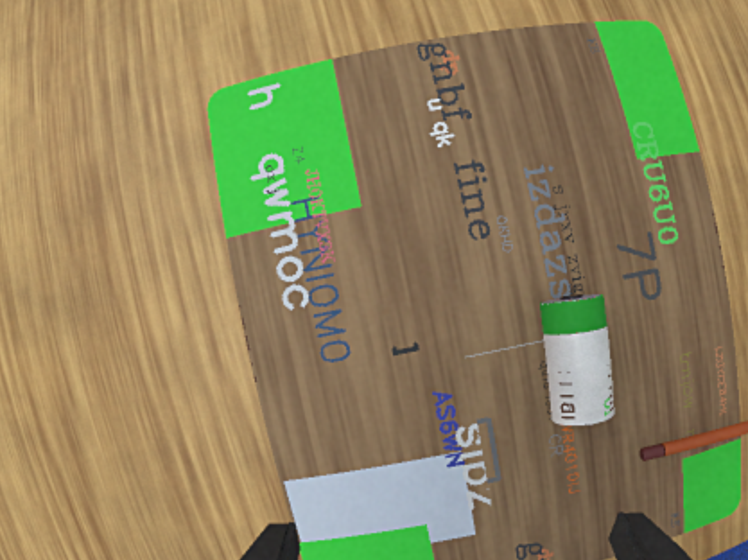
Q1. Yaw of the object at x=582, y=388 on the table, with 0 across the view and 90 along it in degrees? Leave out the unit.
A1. 82

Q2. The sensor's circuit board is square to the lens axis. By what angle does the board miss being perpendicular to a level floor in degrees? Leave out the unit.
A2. 86

